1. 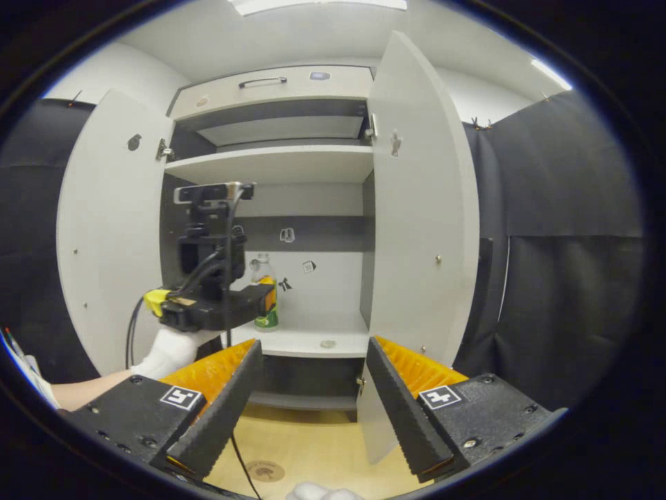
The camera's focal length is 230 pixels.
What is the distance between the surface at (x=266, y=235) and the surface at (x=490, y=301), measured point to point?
43.4 in
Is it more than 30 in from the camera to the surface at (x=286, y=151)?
no
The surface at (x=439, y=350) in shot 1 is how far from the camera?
6.1 in
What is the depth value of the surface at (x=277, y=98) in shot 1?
14.7 in
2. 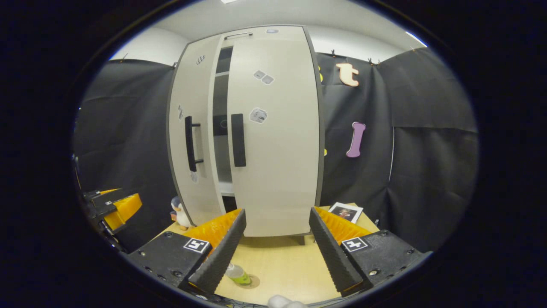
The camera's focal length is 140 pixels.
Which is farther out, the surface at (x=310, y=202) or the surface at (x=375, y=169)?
the surface at (x=375, y=169)
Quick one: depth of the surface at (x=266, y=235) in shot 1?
23.3 in
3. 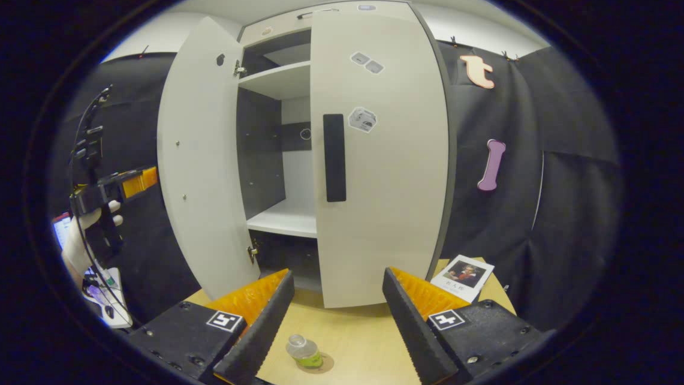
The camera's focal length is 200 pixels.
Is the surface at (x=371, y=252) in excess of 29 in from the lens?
no
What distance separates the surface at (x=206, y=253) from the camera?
12.7 in
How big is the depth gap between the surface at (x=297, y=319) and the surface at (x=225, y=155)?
3.7 in
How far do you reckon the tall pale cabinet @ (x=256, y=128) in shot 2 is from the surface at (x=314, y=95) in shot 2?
7.7 in
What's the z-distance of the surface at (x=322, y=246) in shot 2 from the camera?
3.5 in
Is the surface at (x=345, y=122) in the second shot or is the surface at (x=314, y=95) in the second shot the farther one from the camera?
the surface at (x=345, y=122) in the second shot
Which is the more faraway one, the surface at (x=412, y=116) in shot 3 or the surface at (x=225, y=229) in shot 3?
the surface at (x=225, y=229) in shot 3
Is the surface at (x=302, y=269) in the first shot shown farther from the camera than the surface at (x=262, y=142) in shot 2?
yes
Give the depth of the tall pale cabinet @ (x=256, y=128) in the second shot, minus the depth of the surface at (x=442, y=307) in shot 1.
7.1 in
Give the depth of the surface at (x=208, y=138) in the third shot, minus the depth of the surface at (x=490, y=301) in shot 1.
-22.9 in
